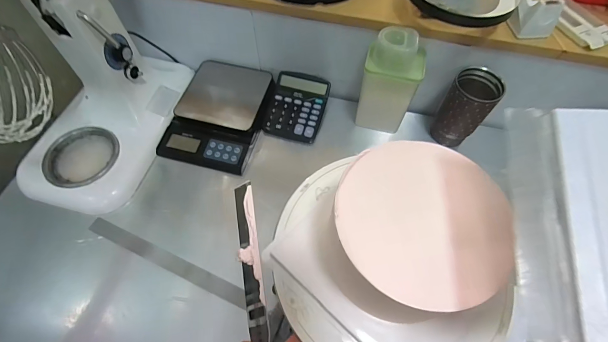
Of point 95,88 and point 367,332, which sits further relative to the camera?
point 95,88

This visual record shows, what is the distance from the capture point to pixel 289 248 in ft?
1.232

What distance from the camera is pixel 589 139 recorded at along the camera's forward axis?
212 mm

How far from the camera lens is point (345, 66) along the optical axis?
0.648 meters

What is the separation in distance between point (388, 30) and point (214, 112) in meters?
0.364

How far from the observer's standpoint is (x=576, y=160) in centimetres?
21.0

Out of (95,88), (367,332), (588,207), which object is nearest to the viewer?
(588,207)

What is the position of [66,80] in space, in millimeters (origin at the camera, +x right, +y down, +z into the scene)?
(-556, -211, 740)

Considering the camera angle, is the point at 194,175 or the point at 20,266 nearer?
the point at 20,266

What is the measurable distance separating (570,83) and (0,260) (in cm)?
108.0

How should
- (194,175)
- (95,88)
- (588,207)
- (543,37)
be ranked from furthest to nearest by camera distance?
(194,175) > (95,88) > (543,37) > (588,207)

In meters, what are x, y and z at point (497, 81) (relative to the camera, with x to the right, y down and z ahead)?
(0.337, -0.156, 0.551)

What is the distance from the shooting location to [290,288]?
374 mm

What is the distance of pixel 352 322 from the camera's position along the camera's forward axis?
1.168 feet

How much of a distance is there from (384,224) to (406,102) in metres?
0.369

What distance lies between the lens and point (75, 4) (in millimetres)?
473

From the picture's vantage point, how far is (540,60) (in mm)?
538

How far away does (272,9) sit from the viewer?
58.0cm

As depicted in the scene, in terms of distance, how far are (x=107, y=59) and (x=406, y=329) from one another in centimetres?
62.6

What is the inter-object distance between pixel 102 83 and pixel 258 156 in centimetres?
32.3

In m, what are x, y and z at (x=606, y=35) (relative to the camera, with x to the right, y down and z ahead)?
(0.499, -0.223, 0.522)

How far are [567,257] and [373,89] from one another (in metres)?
0.441
